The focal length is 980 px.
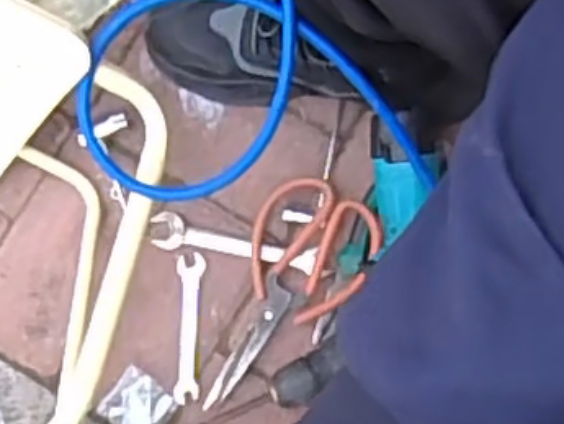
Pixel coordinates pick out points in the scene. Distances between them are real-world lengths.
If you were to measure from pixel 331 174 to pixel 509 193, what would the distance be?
0.453 m

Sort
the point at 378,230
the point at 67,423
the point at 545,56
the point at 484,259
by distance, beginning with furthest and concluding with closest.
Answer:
the point at 378,230 > the point at 67,423 > the point at 484,259 > the point at 545,56

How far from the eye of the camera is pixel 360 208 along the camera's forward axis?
0.786m

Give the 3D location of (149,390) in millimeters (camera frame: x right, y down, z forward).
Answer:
(-106, 143, 784)

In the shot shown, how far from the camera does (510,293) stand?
373 millimetres

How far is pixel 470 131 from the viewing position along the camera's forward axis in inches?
15.49

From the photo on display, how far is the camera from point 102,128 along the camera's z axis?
31.88 inches

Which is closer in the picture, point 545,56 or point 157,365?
point 545,56

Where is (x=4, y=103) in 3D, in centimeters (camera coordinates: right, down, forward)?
(-20.9, -8.1, 73.5)

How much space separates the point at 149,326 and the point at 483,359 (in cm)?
45.7

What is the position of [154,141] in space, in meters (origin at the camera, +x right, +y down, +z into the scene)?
(-0.098, -0.054, 0.752)

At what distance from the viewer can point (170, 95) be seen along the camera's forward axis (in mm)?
824

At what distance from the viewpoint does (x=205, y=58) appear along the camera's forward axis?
2.552ft

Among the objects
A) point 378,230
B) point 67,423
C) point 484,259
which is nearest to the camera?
point 484,259

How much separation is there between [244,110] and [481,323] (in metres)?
0.474

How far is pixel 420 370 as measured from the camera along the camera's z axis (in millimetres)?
384

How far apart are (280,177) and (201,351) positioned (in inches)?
6.13

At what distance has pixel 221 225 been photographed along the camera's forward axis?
81.3 centimetres

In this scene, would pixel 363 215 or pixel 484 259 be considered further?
pixel 363 215

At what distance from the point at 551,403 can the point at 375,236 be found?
414mm

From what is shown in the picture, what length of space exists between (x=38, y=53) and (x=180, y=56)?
0.444 ft

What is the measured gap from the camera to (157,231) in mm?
809

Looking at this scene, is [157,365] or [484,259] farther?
[157,365]
